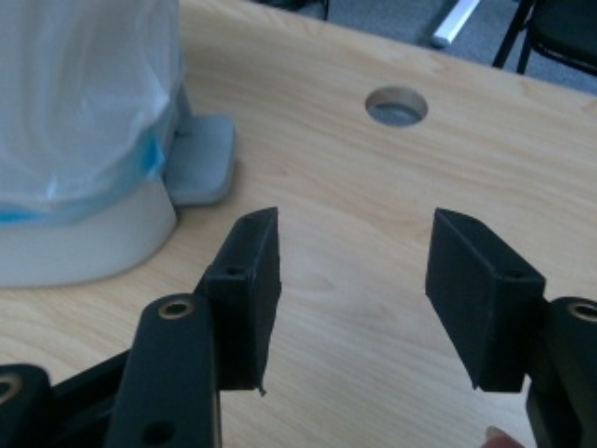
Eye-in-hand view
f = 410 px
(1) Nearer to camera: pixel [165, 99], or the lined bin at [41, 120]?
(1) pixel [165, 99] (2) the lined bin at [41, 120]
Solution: 2
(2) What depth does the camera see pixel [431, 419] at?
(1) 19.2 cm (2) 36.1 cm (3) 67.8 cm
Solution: 1
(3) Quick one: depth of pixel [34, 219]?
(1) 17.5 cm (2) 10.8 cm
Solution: 1
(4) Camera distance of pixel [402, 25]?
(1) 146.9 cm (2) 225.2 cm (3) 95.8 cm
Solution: 1
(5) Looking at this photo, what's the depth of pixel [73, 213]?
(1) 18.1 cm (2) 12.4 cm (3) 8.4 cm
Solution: 1
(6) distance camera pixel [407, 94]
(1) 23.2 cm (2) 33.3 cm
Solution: 2
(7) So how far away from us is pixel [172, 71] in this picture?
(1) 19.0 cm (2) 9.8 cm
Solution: 1
